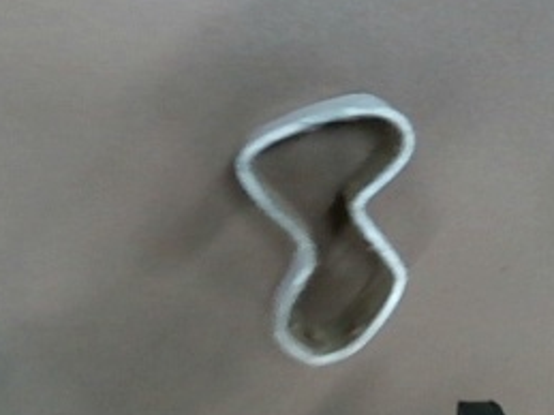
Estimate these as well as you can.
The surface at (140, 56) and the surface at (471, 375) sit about 5in from each other.
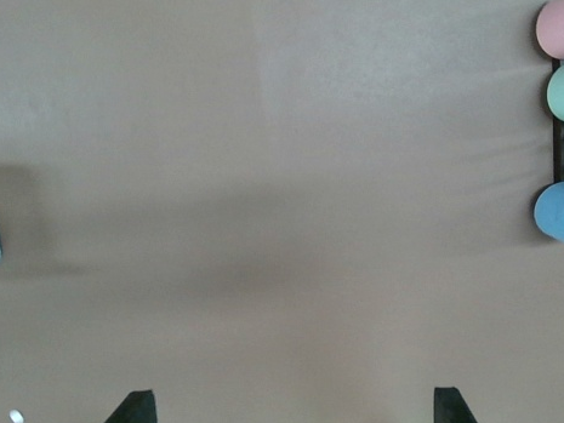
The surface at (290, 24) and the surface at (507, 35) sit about 11in from each other.
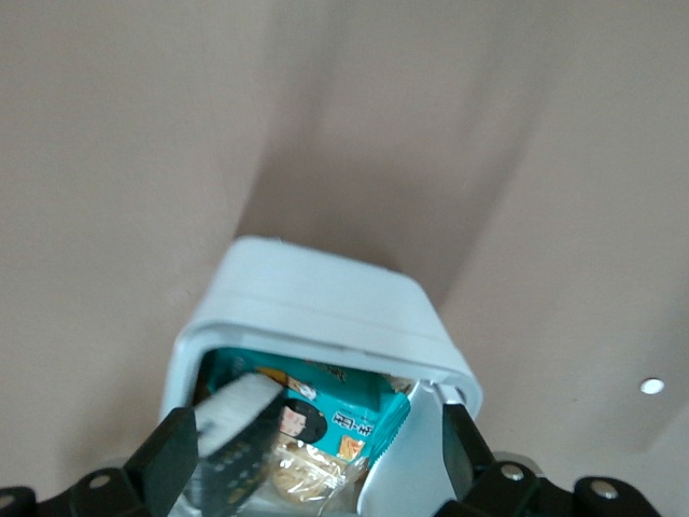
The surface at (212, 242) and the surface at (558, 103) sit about 9in from each other.
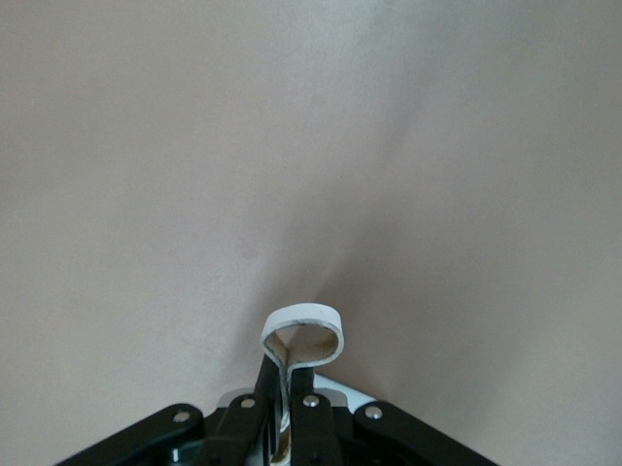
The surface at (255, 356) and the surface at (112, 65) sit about 11in from each other.
